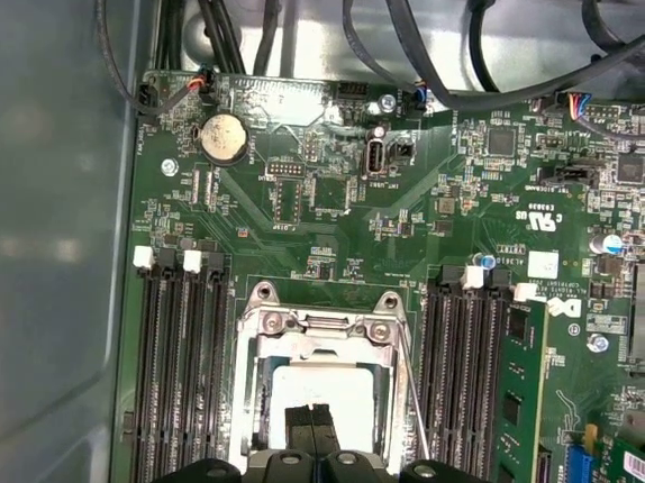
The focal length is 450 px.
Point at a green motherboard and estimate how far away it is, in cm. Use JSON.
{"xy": [359, 193], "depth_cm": 19.8}
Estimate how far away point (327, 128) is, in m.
0.20
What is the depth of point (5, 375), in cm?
12.2
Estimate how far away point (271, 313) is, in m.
0.19
